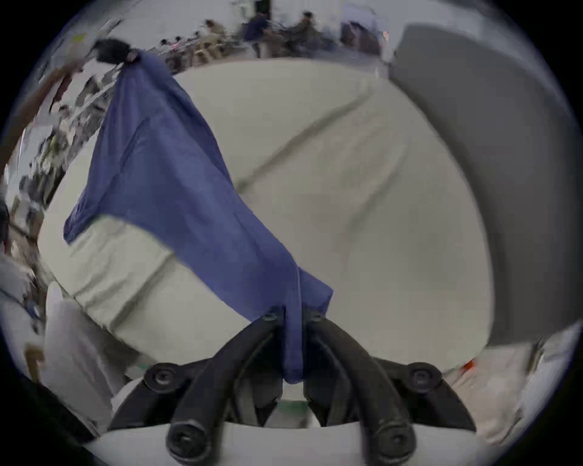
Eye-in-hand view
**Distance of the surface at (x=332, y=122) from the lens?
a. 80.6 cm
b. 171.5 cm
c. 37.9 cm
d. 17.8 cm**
c

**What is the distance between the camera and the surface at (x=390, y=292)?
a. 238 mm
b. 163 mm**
a

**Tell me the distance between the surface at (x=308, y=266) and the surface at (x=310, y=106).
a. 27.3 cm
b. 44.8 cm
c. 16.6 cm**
b

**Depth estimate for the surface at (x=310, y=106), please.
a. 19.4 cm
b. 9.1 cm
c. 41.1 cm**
c

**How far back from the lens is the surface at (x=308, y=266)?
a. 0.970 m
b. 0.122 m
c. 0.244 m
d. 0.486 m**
c

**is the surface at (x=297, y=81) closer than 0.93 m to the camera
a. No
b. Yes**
b

